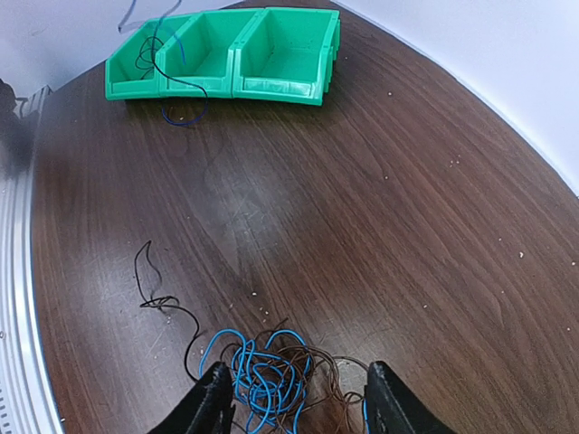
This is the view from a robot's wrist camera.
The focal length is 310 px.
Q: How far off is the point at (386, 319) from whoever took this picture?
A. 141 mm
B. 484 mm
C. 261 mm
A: C
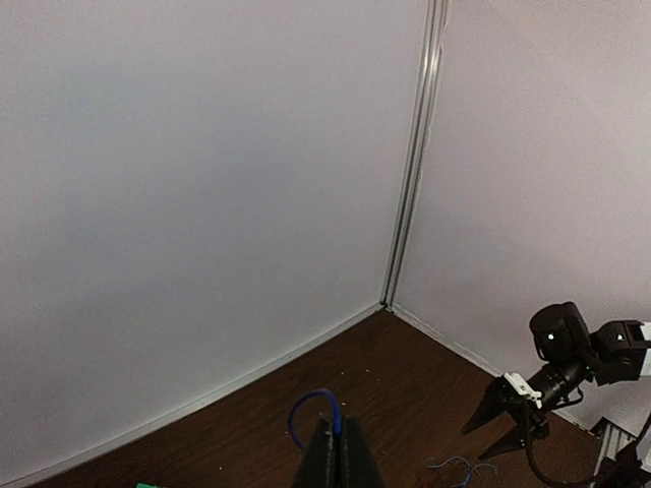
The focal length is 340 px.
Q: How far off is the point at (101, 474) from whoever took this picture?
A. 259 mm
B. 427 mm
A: B
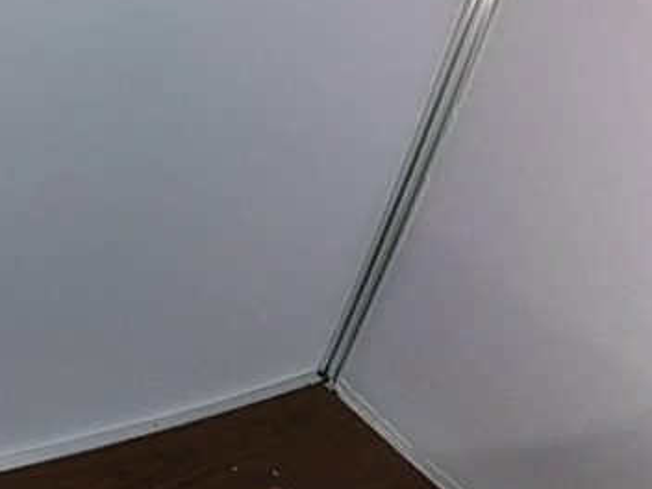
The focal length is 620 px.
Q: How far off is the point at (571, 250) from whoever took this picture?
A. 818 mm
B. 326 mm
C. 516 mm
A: A
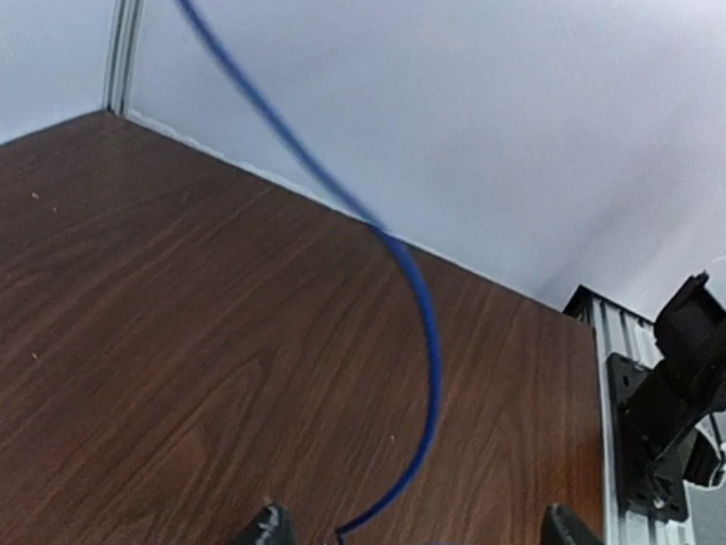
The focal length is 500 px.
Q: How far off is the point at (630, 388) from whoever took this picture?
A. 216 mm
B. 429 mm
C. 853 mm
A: B
